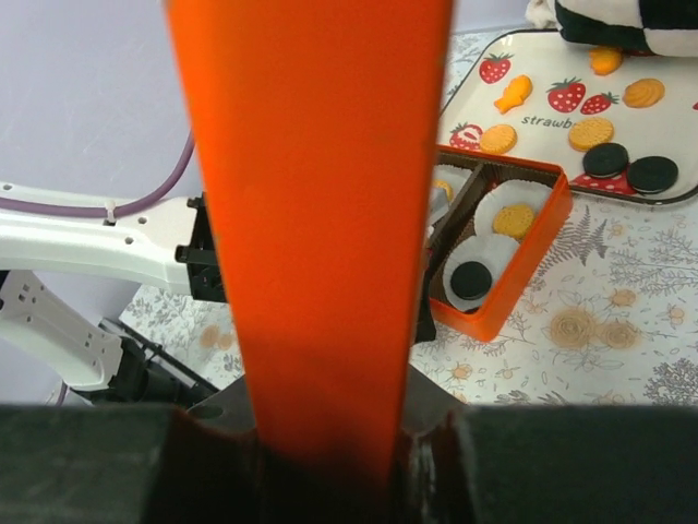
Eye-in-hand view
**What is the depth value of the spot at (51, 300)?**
Maybe 0.464m.

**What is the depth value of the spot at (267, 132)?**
Maybe 0.052m.

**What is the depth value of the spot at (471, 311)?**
Maybe 0.529m.

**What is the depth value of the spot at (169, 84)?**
Maybe 0.884m.

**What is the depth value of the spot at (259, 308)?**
Maybe 0.068m.

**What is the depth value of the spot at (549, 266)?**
Maybe 0.516m.

